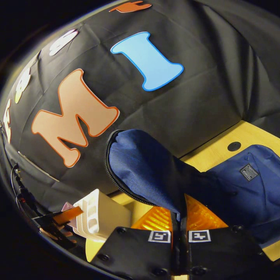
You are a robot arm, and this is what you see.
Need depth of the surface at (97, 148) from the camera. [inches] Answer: 18.0 in
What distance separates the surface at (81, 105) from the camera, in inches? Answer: 15.5 in
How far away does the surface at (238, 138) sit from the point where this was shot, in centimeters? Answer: 34.7 cm
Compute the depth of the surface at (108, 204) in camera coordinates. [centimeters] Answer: 41.6 cm
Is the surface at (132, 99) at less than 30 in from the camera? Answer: yes
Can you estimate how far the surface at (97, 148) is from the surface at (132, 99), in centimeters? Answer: 23.5 cm
